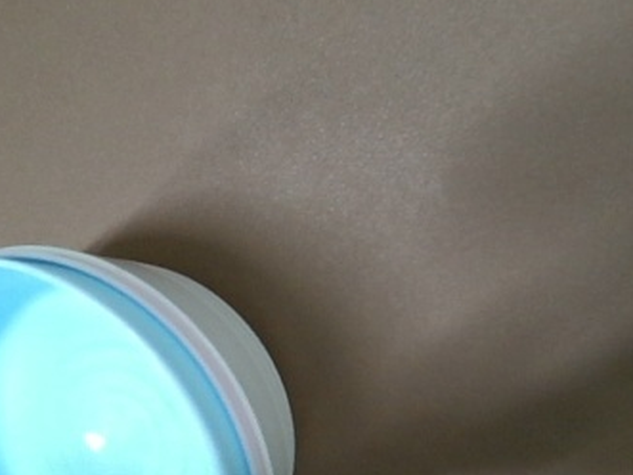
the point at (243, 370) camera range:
0.180 metres
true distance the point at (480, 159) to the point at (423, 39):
0.033 metres
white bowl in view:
yes
